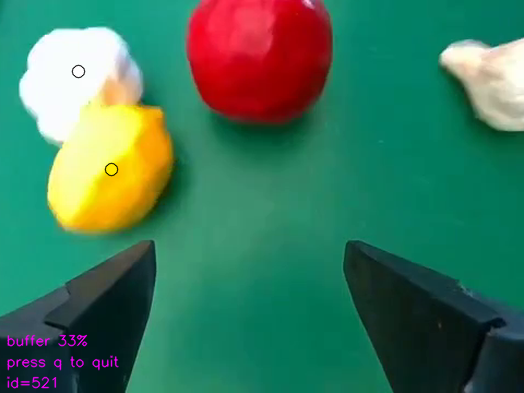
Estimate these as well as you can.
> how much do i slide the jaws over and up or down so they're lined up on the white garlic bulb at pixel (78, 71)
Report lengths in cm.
left by 8.0 cm; up by 5.6 cm
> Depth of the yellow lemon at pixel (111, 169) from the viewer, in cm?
15.7 cm
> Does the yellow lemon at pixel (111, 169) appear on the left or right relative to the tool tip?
left
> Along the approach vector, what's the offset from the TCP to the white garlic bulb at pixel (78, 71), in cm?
8.4 cm
